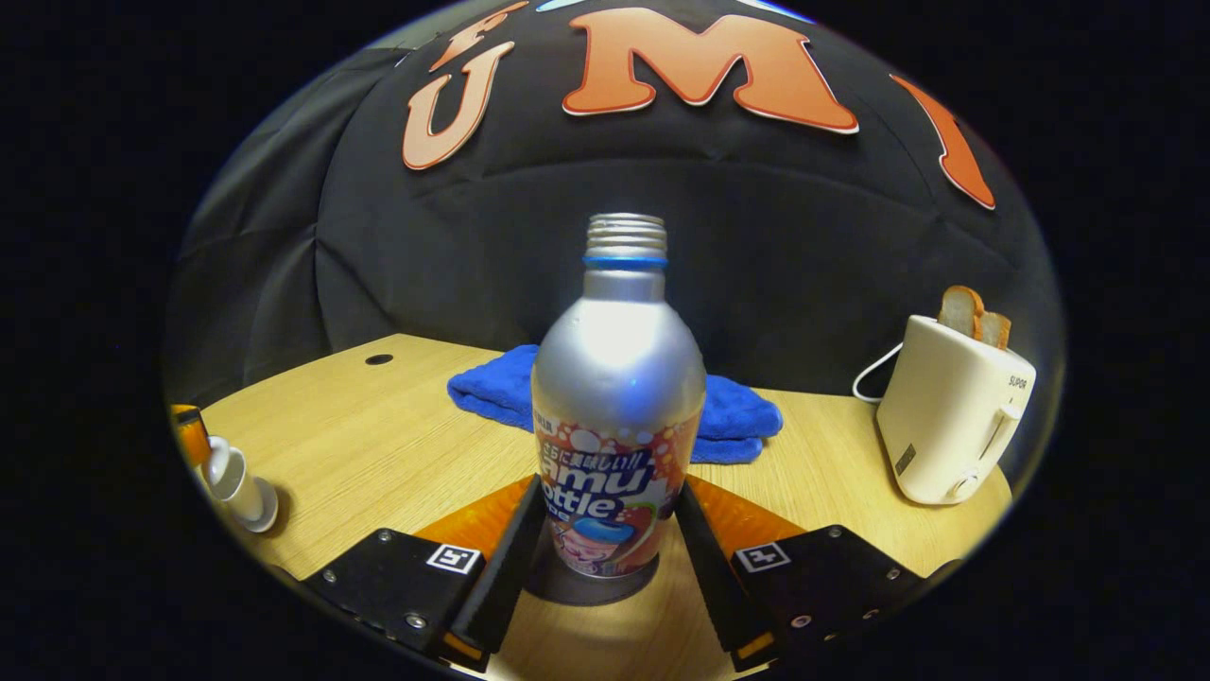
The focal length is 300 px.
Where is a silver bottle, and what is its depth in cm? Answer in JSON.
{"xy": [619, 372], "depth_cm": 8.2}
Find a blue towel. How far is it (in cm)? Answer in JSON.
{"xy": [489, 389], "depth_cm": 29.5}
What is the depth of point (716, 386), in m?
0.339
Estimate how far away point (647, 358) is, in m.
0.084
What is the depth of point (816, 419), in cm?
30.9
